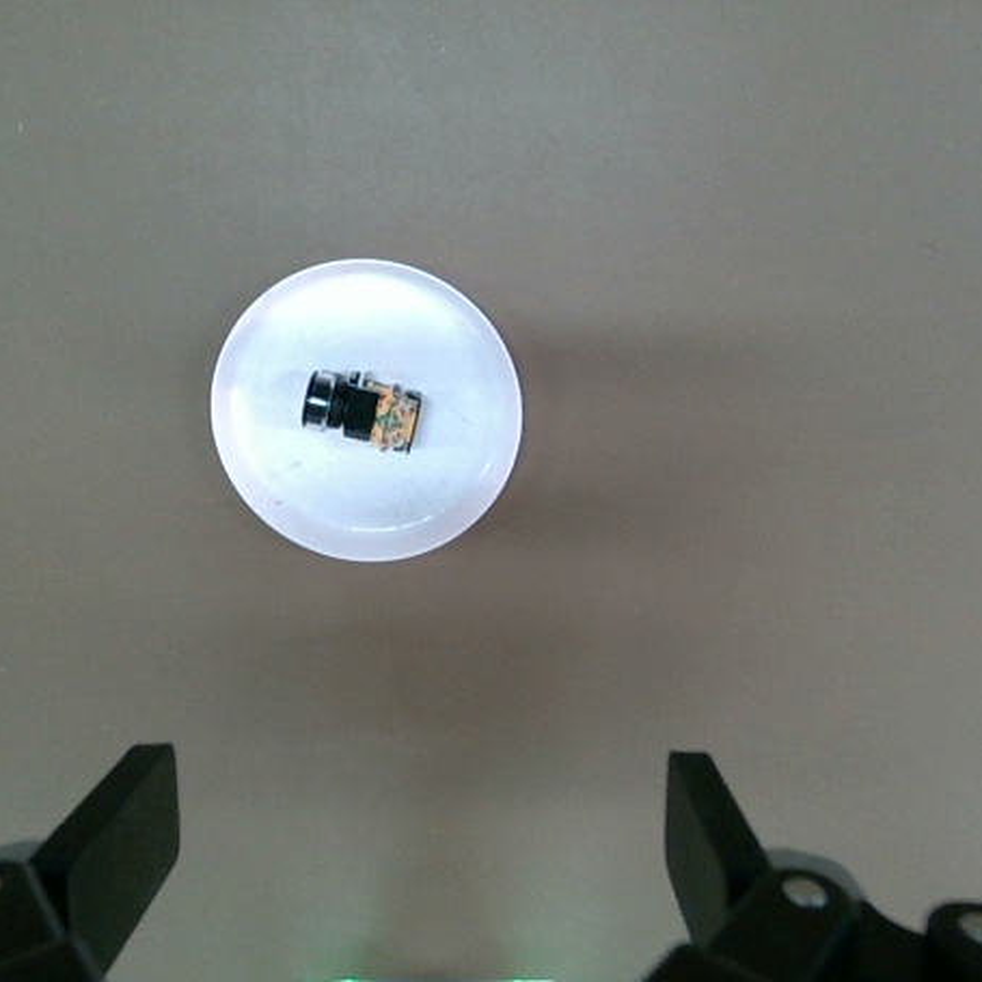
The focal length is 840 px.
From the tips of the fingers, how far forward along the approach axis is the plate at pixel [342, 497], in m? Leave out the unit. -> 0.369
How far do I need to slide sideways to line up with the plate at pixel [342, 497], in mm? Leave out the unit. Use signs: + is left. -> +76
